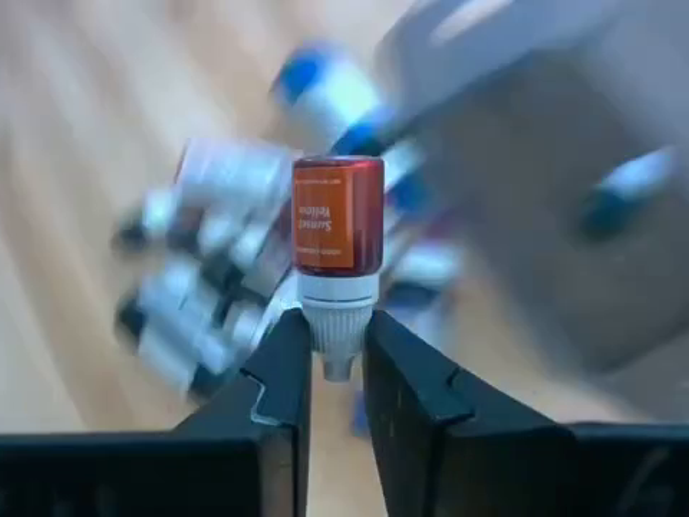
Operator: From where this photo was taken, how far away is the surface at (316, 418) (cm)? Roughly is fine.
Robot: 26 centimetres
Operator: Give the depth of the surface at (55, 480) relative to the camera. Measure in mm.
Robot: 33 millimetres
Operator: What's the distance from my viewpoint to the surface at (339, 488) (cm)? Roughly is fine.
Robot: 25 centimetres
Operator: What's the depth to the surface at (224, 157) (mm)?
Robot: 299 millimetres
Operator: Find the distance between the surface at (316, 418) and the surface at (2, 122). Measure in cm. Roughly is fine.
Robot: 31 centimetres
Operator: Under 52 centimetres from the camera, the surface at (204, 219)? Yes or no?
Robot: Yes
